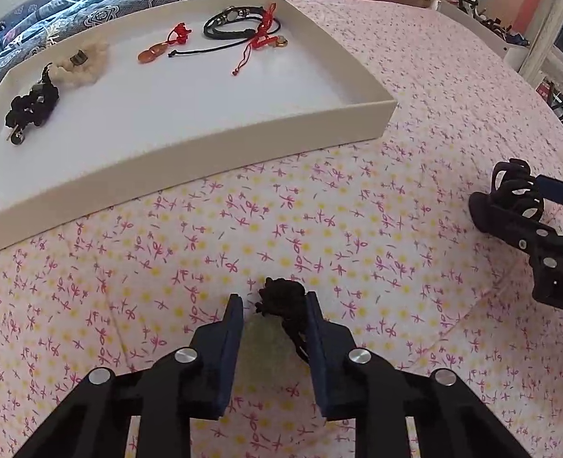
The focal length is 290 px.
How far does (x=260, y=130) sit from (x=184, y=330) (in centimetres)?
10.5

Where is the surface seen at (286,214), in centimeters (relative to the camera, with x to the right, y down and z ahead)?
(0.2, -0.8, 15.4)

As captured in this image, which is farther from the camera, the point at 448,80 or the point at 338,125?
the point at 448,80

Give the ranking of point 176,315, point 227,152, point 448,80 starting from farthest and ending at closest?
point 448,80, point 227,152, point 176,315

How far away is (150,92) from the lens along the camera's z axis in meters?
0.193

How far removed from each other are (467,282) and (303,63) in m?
0.213

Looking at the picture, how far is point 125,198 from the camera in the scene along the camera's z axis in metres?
0.145

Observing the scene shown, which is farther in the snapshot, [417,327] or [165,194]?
[165,194]

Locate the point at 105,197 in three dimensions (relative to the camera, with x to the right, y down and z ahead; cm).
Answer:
(-9.7, -1.8, 13.6)

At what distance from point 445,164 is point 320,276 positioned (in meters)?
0.133

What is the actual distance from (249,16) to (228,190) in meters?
0.251

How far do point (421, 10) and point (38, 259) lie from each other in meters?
0.643

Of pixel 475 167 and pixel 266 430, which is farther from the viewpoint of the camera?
pixel 475 167

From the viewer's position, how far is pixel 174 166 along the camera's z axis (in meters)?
0.140

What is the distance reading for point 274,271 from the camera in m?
0.139

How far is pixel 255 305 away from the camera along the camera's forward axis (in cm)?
13.0

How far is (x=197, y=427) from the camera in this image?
4.00 inches

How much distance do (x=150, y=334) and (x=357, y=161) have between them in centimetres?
15.4

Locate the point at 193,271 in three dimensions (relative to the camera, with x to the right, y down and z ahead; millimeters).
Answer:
(-43, 21, 135)

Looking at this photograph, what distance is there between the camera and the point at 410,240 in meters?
0.153

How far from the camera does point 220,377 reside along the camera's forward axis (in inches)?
2.63

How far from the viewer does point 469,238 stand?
0.516 feet

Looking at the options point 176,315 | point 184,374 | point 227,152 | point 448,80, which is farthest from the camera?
point 448,80
